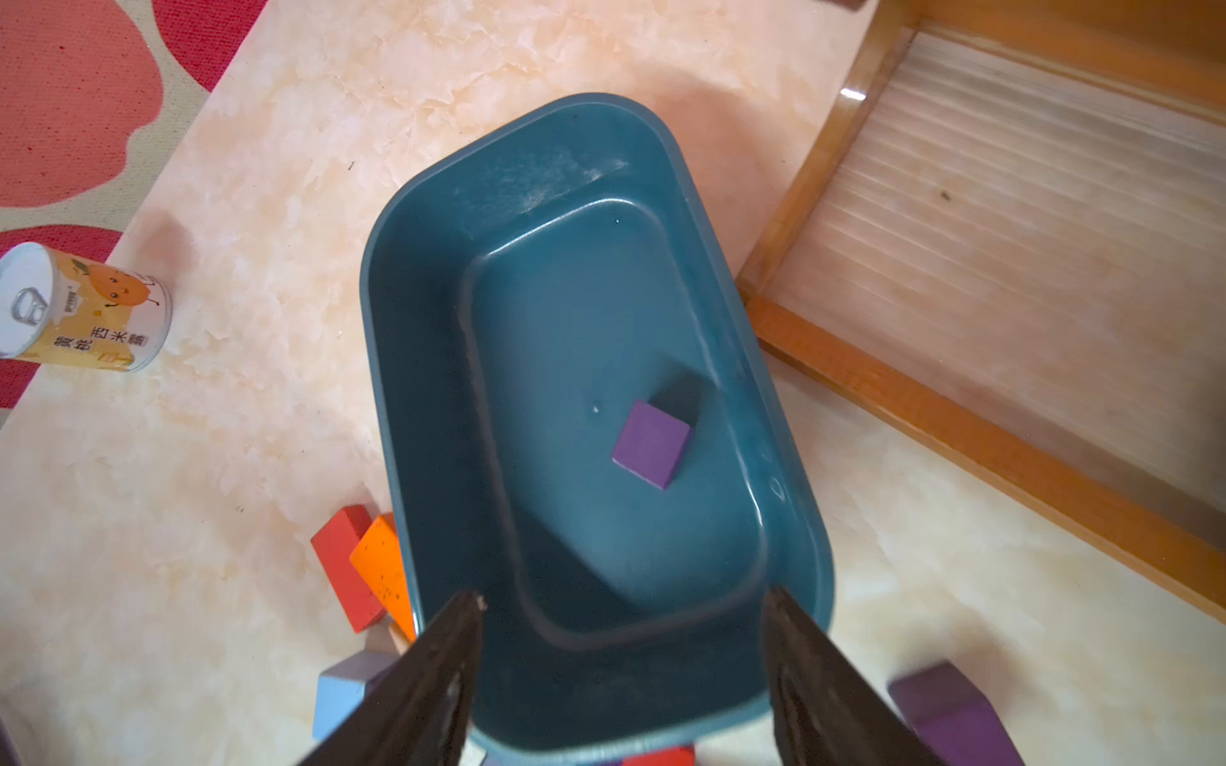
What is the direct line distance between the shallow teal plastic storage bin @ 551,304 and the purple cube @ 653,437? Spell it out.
Four inches
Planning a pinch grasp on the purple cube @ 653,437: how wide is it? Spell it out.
One inch
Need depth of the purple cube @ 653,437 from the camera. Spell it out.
Eight inches
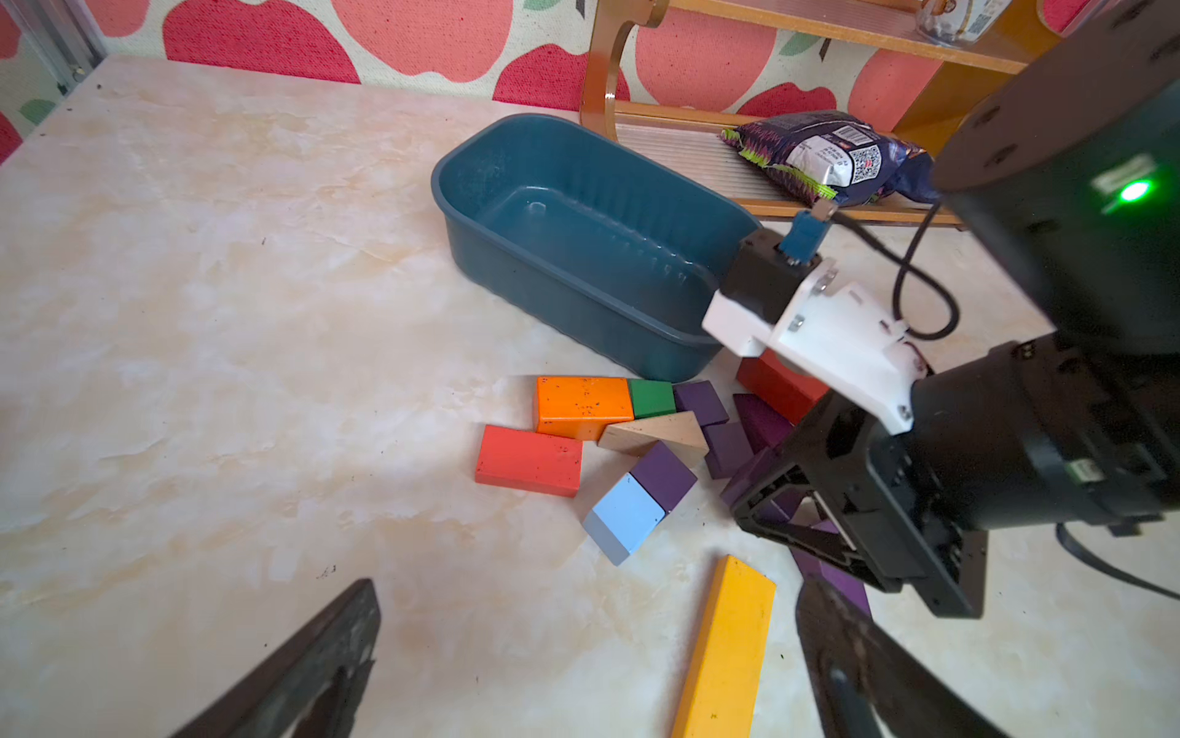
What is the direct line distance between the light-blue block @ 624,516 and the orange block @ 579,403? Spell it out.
Three inches
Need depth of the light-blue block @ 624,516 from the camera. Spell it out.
Nine inches
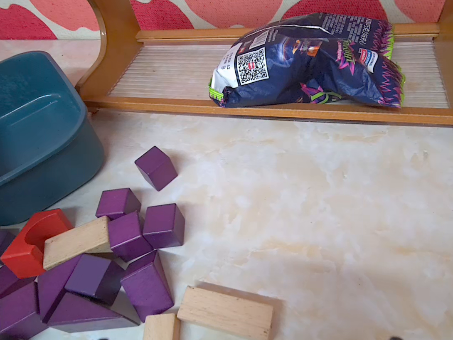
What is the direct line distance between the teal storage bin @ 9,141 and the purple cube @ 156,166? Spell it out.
Eleven inches
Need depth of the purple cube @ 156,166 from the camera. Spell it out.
Twelve inches
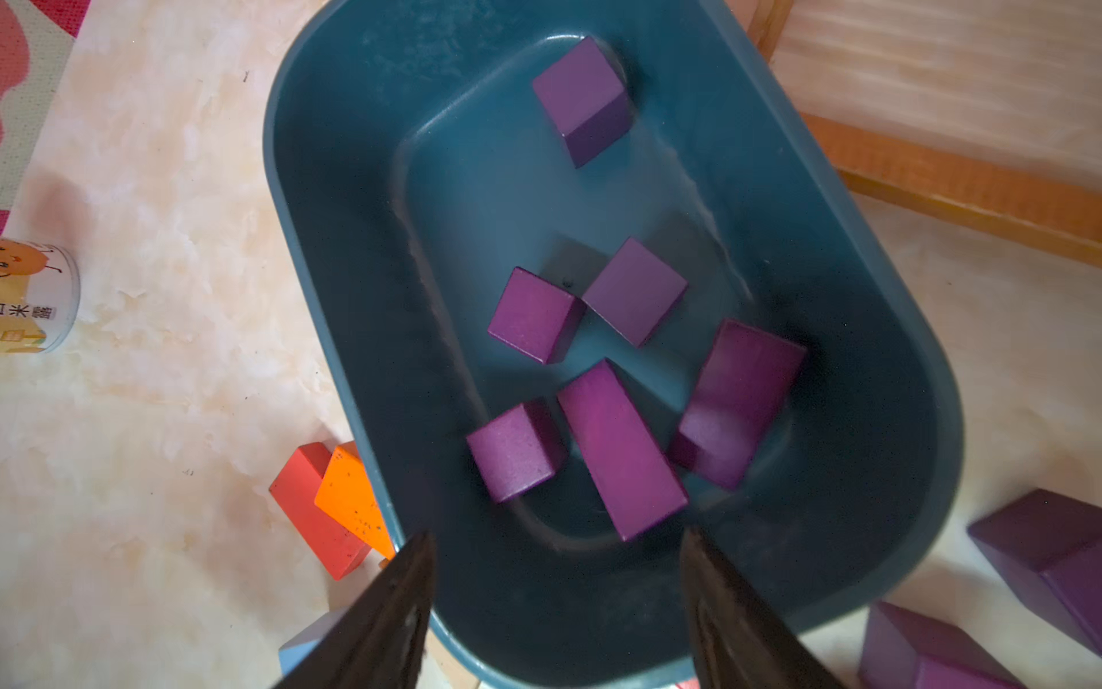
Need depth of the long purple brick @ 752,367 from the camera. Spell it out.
Six inches
